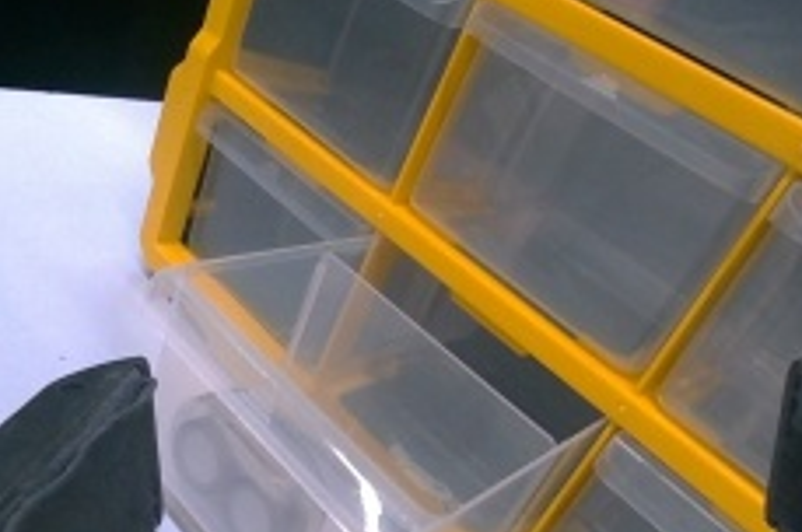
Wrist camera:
How wide is the drawer located at (593,190) from the gripper's point of view (centimeters)? Tell me briefly. -> The drawer located at (593,190) measures 7.9 cm across.
